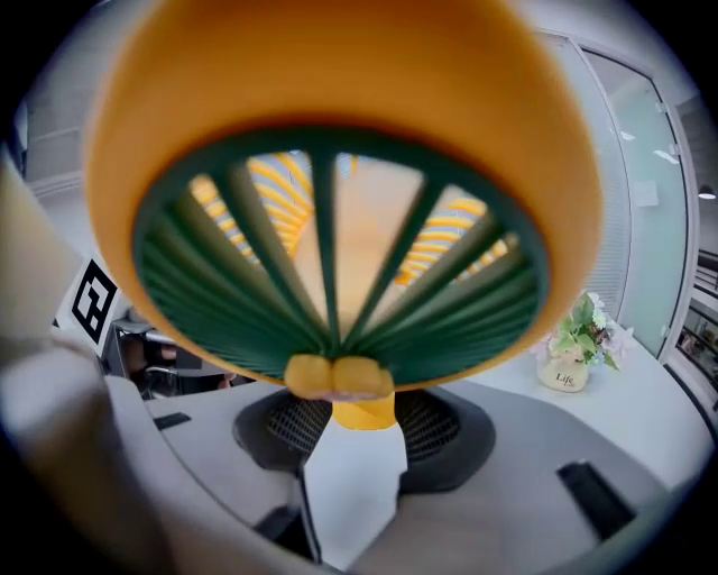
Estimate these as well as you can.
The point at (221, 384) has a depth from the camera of 0.130 metres.
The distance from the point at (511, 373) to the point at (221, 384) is 0.558 metres.
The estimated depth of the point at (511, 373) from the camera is 0.313 metres.
